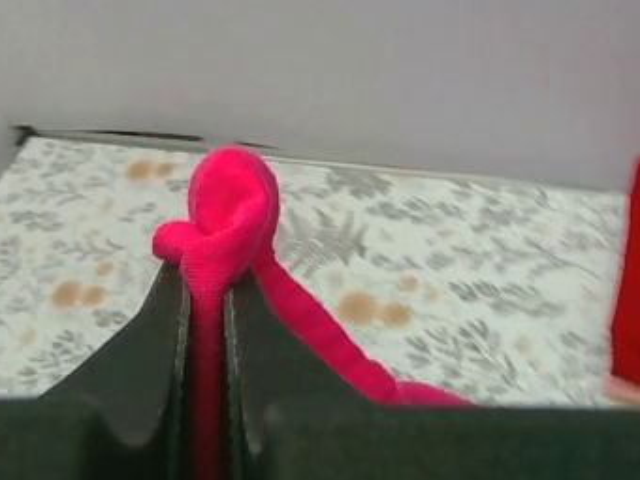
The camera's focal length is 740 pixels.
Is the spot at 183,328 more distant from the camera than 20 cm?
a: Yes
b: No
b

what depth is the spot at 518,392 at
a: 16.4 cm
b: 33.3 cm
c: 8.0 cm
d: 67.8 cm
d

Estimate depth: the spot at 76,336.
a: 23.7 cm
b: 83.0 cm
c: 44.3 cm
b

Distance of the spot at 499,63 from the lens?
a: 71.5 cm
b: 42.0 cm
a

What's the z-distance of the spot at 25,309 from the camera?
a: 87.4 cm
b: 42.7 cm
a

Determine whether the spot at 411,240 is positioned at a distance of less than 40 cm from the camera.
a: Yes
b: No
b

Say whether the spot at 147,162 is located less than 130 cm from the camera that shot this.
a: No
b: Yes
b

